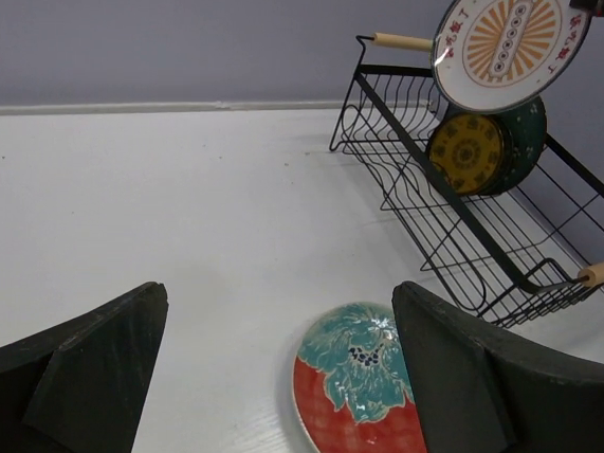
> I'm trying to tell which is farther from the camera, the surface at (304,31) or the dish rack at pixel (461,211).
the surface at (304,31)
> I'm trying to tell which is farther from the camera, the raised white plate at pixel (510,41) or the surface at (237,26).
the surface at (237,26)
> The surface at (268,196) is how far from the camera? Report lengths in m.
0.617 m
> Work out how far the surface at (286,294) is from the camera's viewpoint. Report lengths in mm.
510 mm
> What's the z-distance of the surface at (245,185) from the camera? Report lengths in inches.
24.4 in
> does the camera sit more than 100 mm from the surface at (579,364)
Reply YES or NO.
NO
